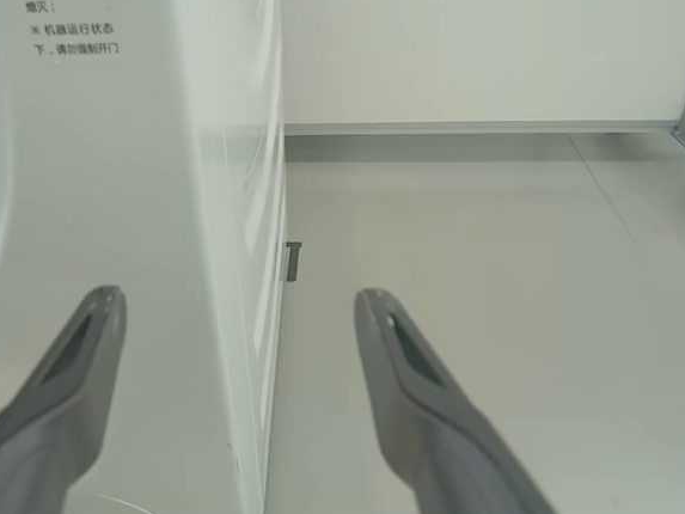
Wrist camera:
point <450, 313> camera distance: 69.6cm
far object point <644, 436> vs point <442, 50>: point <442, 50>
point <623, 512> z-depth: 53.1cm
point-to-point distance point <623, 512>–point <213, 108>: 48.8cm
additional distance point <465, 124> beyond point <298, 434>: 32.8cm
